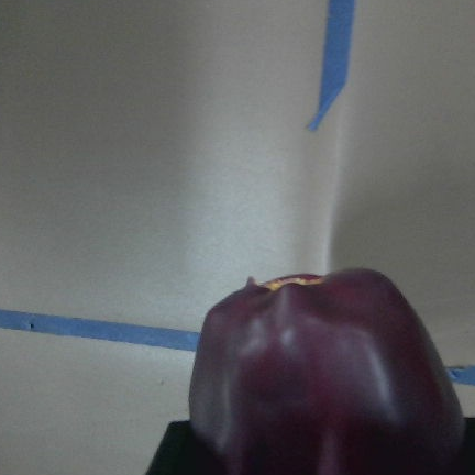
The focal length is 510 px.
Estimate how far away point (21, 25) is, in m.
0.209
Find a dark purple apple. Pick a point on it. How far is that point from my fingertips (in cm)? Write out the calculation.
Where the fingertips would meet: at (323, 438), depth ≈ 16.0 cm
Dark purple apple: at (326, 413), depth ≈ 14.2 cm
Forward = object depth - fingertip depth = 14.2 - 16.0 = -1.8 cm
Right of the fingertips ≈ -0.1 cm
Down from the fingertips ≈ -1.3 cm
Distance = sqrt(forward^2 + right^2 + down^2) = sqrt((-1.8)^2 + (-0.1)^2 + (-1.3)^2) = 2.2 cm
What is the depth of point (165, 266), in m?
0.230
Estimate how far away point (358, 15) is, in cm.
18.8
